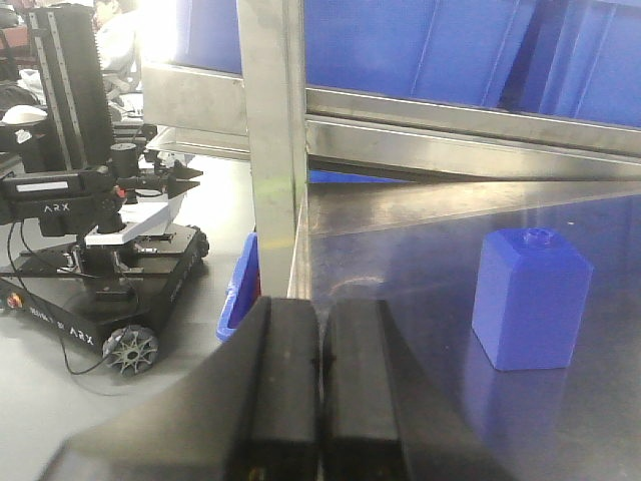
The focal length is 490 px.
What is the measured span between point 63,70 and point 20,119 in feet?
0.74

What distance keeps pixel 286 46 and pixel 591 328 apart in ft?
1.23

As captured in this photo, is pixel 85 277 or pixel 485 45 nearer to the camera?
pixel 485 45

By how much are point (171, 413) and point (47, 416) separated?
4.778 ft

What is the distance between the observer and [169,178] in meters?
1.23

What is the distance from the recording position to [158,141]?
62.3cm

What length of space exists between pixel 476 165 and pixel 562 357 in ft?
1.06

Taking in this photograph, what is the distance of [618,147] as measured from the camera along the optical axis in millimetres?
606

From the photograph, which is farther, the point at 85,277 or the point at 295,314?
the point at 85,277

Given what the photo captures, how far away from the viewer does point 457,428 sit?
2.78 inches

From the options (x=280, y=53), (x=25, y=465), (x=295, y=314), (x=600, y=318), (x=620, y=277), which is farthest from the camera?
(x=25, y=465)

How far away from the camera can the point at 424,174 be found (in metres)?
0.59

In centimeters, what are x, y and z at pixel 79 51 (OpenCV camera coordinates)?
(-54.3, -39.5, 118.8)

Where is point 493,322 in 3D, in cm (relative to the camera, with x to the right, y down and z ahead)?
(10.8, 6.1, 28.9)

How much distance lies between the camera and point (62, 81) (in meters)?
1.17

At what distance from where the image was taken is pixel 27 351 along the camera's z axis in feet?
4.96

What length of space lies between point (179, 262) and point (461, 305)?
1.46 meters

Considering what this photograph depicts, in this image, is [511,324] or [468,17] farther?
[468,17]

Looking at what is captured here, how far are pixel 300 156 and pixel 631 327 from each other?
34.8 cm

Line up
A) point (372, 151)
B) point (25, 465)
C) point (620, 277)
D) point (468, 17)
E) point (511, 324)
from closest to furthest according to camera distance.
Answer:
point (511, 324), point (620, 277), point (372, 151), point (468, 17), point (25, 465)

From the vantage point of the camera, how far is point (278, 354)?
9.0 centimetres

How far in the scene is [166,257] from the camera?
1.71 metres

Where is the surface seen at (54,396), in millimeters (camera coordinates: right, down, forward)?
(-680, 480, 1341)
